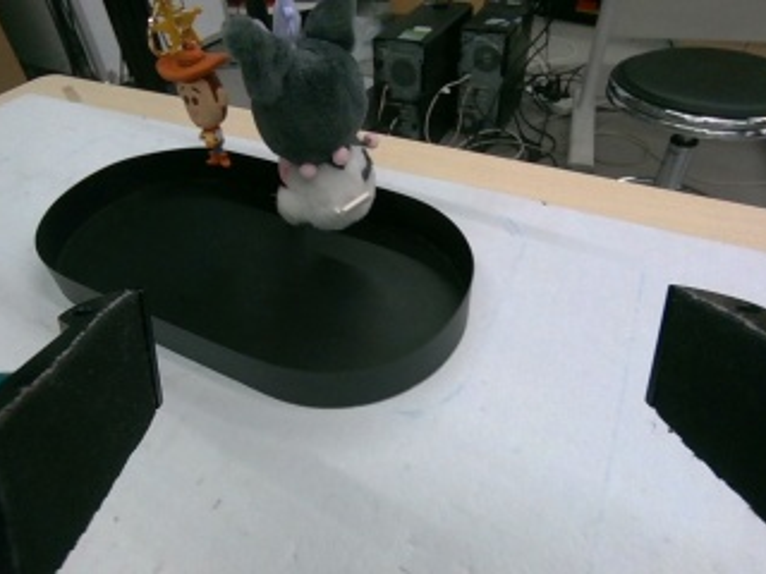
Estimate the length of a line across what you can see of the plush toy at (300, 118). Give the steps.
Physical size ≈ 6.0 cm
Opposite edges: (256, 125), (365, 110)
Size in pixels = sqrt((365 - 256)^2 + (125 - 110)^2) = 110 px
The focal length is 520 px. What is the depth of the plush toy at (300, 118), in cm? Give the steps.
Depth = focal length * physical size / size in pixels = 520 * 6.0 / 110 = 28.4 cm
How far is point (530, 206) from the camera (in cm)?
37.0
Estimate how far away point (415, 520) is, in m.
0.217
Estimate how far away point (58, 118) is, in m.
0.546
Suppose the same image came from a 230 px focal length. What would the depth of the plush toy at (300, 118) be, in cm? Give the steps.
Depth = focal length * physical size / size in pixels = 230 * 6.0 / 110 = 12.5 cm
